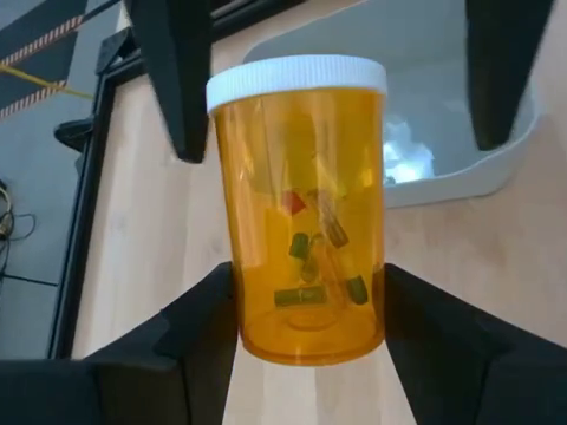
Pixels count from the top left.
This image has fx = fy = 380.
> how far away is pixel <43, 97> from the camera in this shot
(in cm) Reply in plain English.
I'd say 253.5 centimeters.
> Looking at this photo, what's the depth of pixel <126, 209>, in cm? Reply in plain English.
45.4 centimeters or so.
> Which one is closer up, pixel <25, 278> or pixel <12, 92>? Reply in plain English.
pixel <25, 278>
